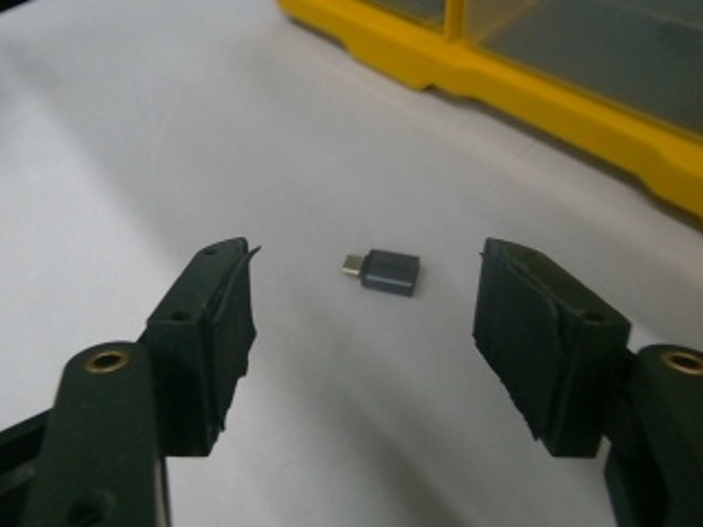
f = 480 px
Operator: Distance of the spot at pixel <163, 148> relative to the spot at pixel <629, 420> (meters)?
Robot: About 0.227 m.
Operator: Of the two, the spot at pixel <253, 31> and the spot at pixel <682, 211>, which is closest to the camera?
Robot: The spot at pixel <682, 211>.
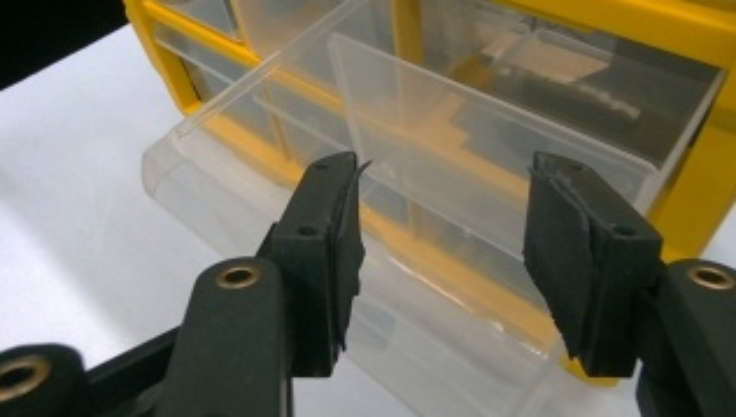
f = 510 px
Operator: Distance of the spot at pixel <126, 213> relative to the spot at pixel <47, 173> (meters)?
Robot: About 0.099 m.
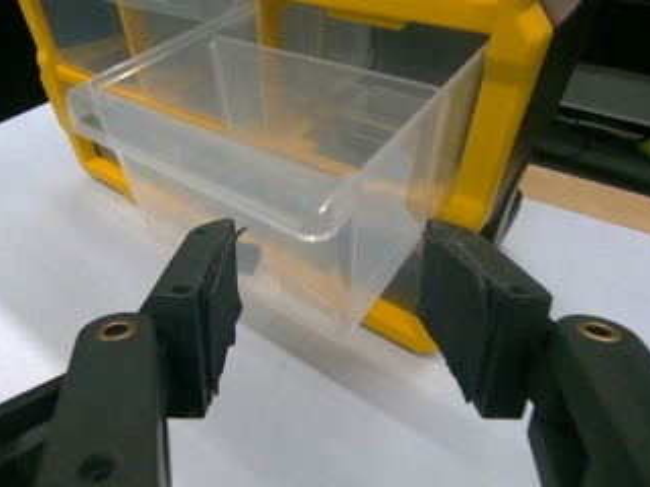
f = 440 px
Operator: Distance of the spot at pixel <600, 49> relative to the spot at pixel <246, 321> (meters)?
Robot: About 1.645 m.
